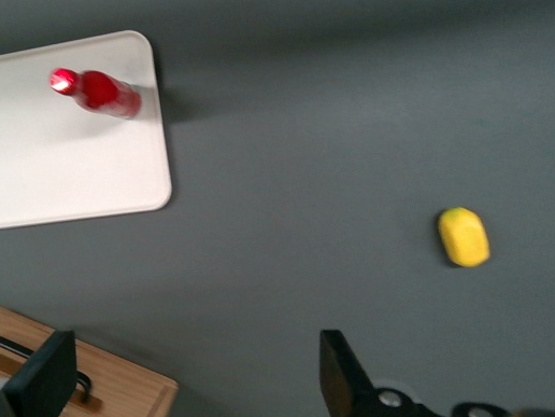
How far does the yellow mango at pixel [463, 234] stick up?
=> The yellow mango at pixel [463, 234] stands 1.8 inches high.
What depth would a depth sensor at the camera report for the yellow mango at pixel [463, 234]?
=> Looking through the camera, the yellow mango at pixel [463, 234] is about 21.0 inches away.
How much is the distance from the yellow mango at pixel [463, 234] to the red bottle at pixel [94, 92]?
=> In the real scene, the yellow mango at pixel [463, 234] and the red bottle at pixel [94, 92] are separated by 19.5 inches, point to point.
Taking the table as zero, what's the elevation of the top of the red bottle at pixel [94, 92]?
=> Measured up from the table, the highest point of the red bottle at pixel [94, 92] is at 7.2 inches.
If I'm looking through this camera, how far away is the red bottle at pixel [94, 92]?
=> The z-distance from the camera to the red bottle at pixel [94, 92] is 19.2 inches.
